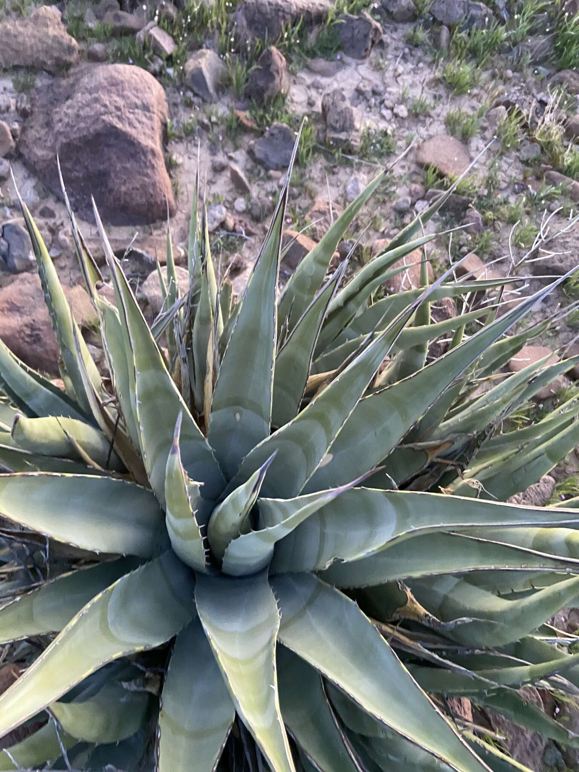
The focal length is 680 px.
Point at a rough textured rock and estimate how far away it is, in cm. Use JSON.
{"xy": [103, 143], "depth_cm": 104.4}
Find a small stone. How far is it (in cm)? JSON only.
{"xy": [340, 120], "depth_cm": 116.4}
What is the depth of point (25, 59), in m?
1.127
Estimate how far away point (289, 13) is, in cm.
120.5
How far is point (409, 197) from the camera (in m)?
1.144
